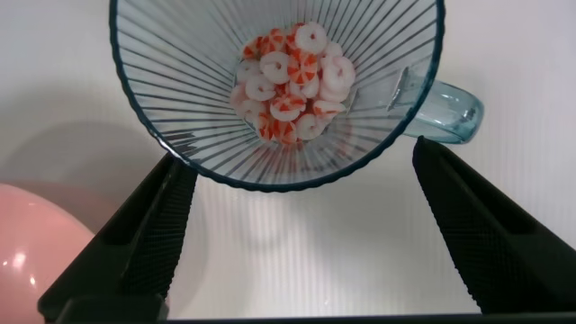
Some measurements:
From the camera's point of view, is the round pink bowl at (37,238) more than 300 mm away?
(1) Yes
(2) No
(2)
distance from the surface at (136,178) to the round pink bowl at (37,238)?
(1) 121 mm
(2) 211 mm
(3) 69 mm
(3)
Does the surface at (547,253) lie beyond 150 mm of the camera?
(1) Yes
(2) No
(2)
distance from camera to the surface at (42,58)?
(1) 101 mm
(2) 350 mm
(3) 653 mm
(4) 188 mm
(4)
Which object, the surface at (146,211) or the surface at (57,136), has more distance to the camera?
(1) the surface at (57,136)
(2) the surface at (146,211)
(1)
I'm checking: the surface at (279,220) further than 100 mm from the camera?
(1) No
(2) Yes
(2)
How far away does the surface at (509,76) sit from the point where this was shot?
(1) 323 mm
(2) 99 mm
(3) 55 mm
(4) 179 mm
(4)
